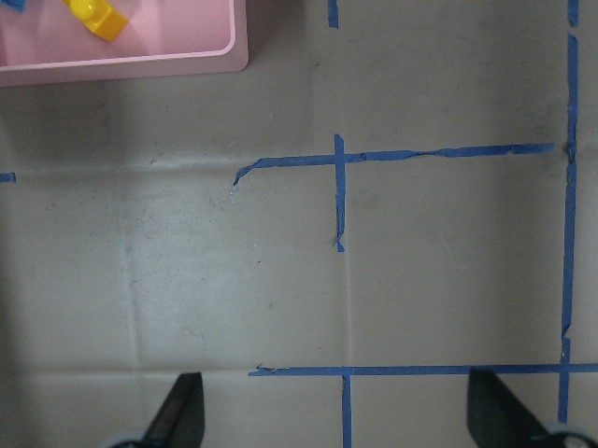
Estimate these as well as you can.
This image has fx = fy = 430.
Could you tell me how far apart the surface at 403,395 and the surface at 359,77 really are? Report lengths in meters. Return JSON.
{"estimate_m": 0.355}
What distance separates the surface at 193,109 from the surface at 279,308? Report lengths in meters. Return JSON.
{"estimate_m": 0.240}
How far is the surface at 359,77 from where the picture was taken? Report lengths in meters. Return JSON.
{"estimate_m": 0.453}
